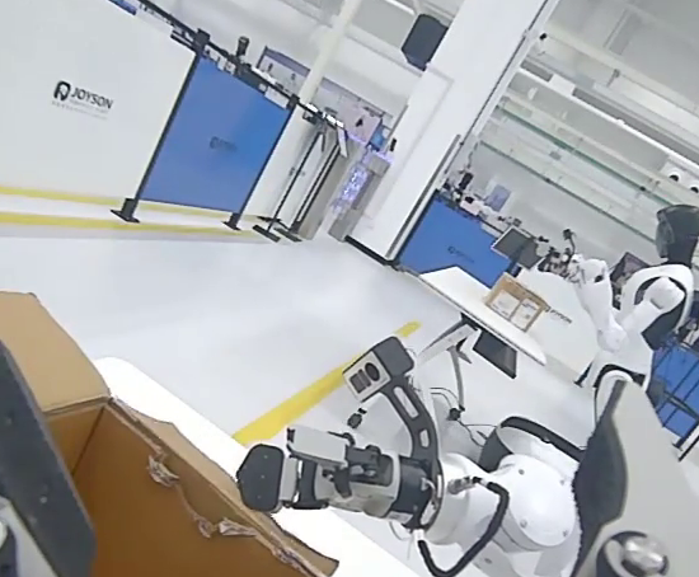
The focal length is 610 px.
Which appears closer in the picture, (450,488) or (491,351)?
(450,488)

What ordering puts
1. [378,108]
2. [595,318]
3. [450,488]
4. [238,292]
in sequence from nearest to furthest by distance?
1. [450,488]
2. [595,318]
3. [238,292]
4. [378,108]

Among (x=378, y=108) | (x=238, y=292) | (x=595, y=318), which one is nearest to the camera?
(x=595, y=318)

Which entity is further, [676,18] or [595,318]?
[676,18]

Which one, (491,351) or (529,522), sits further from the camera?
(491,351)

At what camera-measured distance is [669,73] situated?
340.48 inches

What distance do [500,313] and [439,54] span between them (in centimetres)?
491.8

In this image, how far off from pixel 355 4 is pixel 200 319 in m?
6.333

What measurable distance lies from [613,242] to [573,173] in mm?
1139

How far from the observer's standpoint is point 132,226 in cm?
367.8

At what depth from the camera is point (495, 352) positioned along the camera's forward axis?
2687 millimetres

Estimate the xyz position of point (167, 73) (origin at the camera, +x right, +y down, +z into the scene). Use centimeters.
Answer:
(-95.0, -112.2, 323.4)

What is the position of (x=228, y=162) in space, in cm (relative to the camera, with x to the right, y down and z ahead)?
(-84.4, -88.0, 432.2)

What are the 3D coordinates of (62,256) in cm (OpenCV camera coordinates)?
(-131.2, -15.4, 273.6)

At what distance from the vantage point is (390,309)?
5420mm

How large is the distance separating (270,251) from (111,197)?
5.791 feet

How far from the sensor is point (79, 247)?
2.937 metres

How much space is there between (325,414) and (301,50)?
6650 mm

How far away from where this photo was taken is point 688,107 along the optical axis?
827.3 centimetres

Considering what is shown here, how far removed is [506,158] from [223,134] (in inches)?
237.30

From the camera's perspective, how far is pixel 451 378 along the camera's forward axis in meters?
3.994

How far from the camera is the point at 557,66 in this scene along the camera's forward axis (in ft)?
28.235

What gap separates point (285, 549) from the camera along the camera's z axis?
441mm
